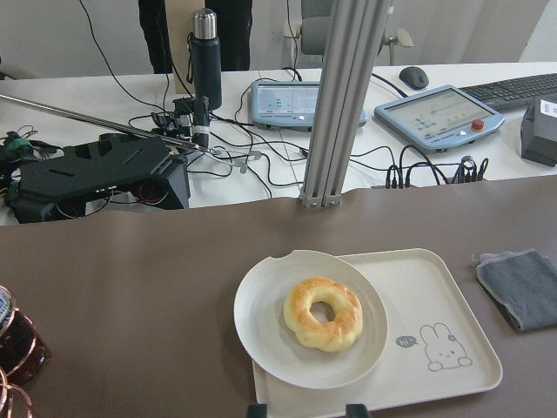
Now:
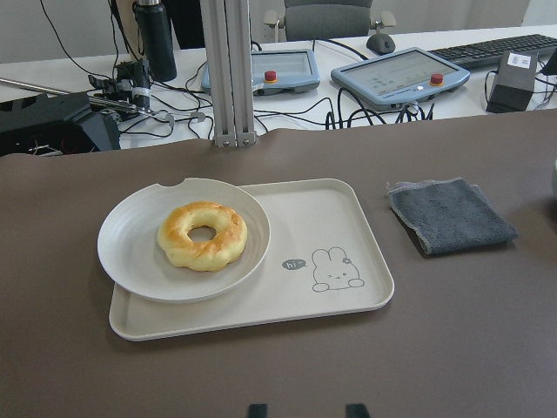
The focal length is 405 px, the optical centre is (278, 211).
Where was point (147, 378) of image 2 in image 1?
out of view
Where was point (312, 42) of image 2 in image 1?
hidden
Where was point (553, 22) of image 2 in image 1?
out of view
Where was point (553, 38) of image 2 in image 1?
out of view
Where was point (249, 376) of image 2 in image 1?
out of view
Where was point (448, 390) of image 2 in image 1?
out of view
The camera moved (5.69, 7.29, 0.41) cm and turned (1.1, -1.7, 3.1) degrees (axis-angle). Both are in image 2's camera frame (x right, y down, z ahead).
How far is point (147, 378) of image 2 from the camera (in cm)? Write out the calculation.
Same point in image 1: out of view, so can't triangulate
Estimated depth ≈ 38.1 cm
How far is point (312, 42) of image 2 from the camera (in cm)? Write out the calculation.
Same point in image 1: hidden, so can't triangulate
Estimated depth ≈ 127.4 cm
